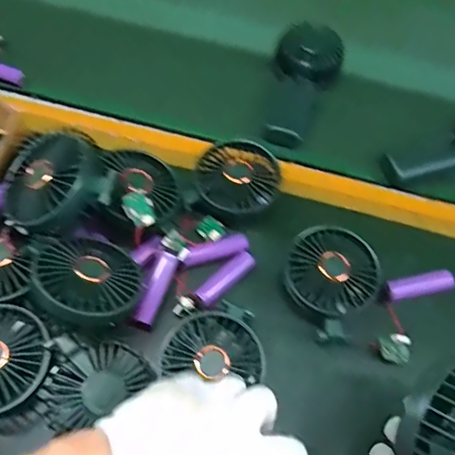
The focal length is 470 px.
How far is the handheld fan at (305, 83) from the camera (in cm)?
57.9
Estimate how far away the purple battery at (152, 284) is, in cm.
42.6
